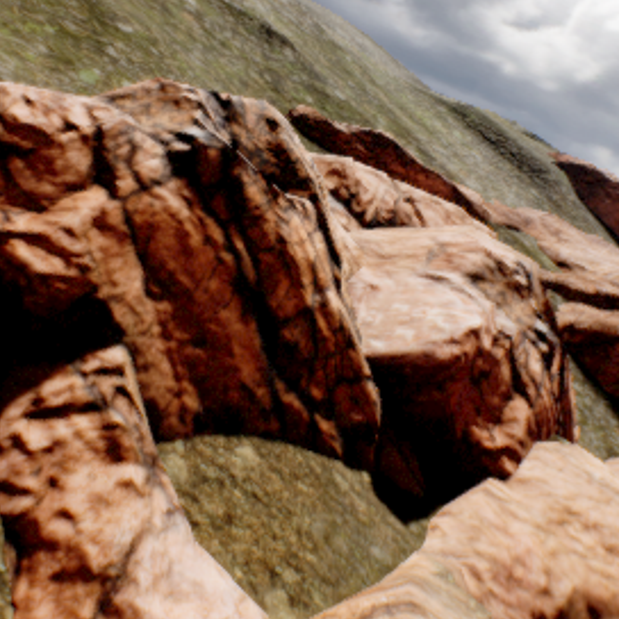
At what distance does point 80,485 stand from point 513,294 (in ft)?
70.7

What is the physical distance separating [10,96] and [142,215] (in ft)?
16.1

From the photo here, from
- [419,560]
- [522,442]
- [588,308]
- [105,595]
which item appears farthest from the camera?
[588,308]

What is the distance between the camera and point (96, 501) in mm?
16432

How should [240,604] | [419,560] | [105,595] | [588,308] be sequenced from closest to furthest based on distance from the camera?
[105,595] → [240,604] → [419,560] → [588,308]

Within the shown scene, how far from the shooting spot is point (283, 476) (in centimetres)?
2181

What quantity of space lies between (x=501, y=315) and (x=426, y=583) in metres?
13.8

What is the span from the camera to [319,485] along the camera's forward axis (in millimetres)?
22656

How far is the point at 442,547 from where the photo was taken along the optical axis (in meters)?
23.9

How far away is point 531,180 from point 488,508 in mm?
58477

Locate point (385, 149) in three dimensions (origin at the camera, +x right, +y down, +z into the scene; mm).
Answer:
(5385, -11569, 50343)

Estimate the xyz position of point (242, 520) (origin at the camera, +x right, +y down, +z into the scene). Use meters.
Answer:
(-1.71, 5.00, 19.87)

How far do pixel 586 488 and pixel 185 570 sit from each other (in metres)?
17.0

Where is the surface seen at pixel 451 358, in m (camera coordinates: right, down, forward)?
(4.92, 1.41, 26.32)

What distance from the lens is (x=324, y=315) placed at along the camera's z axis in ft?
80.5

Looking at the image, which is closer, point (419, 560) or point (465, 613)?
point (465, 613)

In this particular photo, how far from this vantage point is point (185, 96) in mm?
23950

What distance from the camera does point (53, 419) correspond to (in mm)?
17338

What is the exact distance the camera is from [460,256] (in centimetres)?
3337

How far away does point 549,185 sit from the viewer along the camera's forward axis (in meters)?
78.7

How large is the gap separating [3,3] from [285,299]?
22.7 m

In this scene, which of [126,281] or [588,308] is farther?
[588,308]

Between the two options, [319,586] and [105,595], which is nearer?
[105,595]
